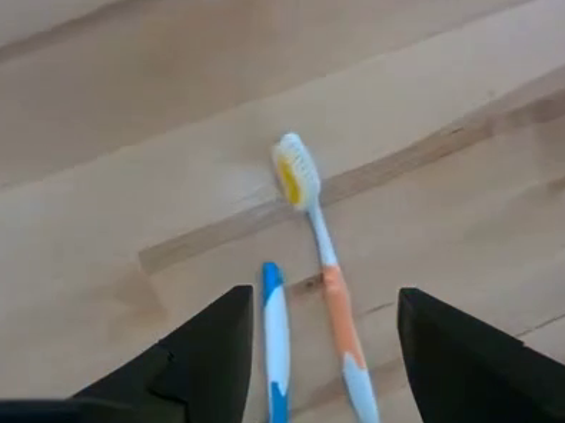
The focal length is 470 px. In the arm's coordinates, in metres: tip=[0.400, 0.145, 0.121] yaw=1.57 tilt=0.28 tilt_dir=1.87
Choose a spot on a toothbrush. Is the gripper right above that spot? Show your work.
Toothbrush: at (295, 165)
Spot straight below the gripper: (245, 207)
Error right in the picture ≈ 0.021 m
Error up in the picture ≈ 0.019 m
Picture right, in the arm's axes = (cos(yaw), sin(yaw)) = (cos(1.57), sin(1.57)) = (0.001, 1.000)
Picture up, in the arm's axes = (-sin(yaw), cos(yaw)) = (-1.000, 0.001)
Move = error right * picture right + error up * picture up = 0.021 * (0.001, 1.000) + 0.019 * (-1.000, 0.001) = (-0.019, 0.021) m
Goal = tip + move = (0.400, 0.145) + (-0.019, 0.021) = (0.381, 0.166) m
Length of the move = sqrt((-0.019)^2 + 0.021^2) = 0.028 m
Lined up (within 0.02 m)? 0.028 >= 0.02, so no
